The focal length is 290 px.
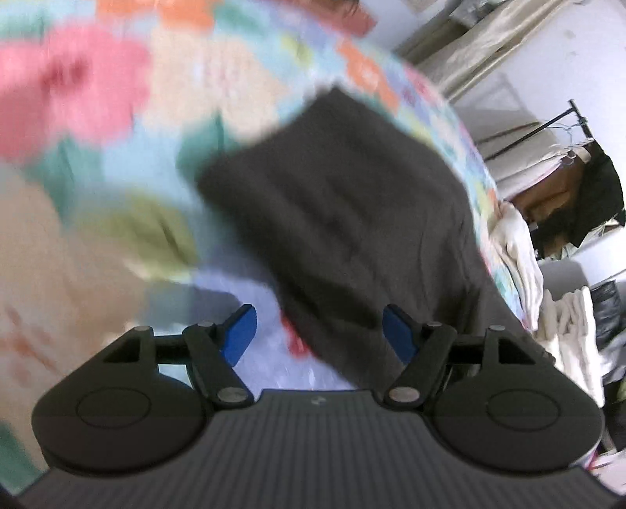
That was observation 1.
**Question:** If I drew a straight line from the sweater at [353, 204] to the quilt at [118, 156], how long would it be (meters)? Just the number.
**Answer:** 0.176

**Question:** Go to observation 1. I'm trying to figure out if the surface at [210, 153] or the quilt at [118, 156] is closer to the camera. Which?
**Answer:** quilt at [118, 156]

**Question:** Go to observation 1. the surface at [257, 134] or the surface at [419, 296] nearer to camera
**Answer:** surface at [257, 134]

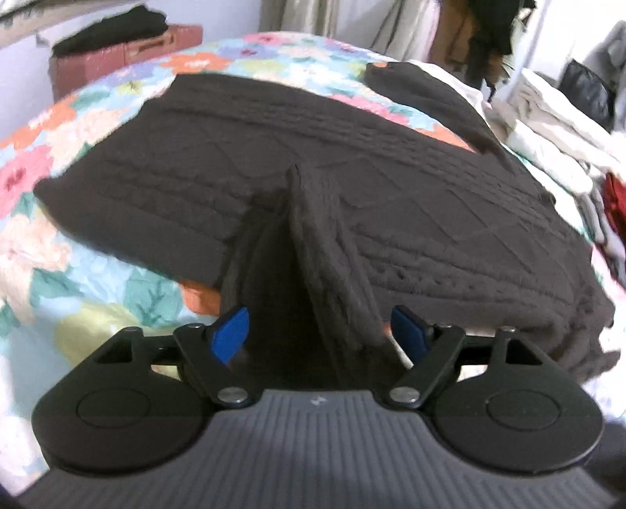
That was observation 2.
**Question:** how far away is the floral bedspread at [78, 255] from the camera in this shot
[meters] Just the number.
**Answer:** 0.206

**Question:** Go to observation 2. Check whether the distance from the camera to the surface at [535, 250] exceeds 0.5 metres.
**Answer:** No.

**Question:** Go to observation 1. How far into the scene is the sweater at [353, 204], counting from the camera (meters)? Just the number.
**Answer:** 0.233

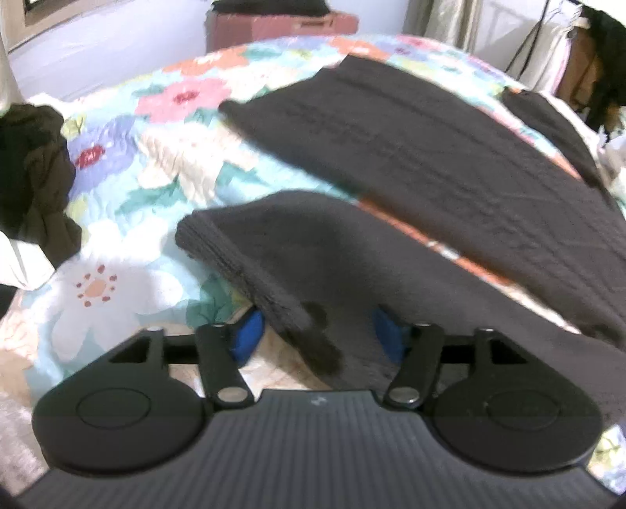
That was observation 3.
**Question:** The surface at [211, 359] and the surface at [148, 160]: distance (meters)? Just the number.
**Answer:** 0.317

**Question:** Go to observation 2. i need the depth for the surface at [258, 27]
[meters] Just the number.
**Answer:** 1.264

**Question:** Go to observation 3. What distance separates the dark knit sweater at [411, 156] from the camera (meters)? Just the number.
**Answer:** 0.331

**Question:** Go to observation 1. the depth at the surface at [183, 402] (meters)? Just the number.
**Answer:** 0.054

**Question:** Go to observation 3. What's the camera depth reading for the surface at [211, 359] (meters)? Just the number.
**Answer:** 0.076

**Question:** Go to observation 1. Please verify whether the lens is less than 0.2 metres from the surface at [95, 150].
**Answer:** Yes.

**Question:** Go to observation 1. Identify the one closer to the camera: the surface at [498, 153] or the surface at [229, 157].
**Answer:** surface at [229, 157]

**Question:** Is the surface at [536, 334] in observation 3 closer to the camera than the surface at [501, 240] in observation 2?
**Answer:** Yes.

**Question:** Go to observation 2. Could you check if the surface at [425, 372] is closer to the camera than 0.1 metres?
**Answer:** Yes.

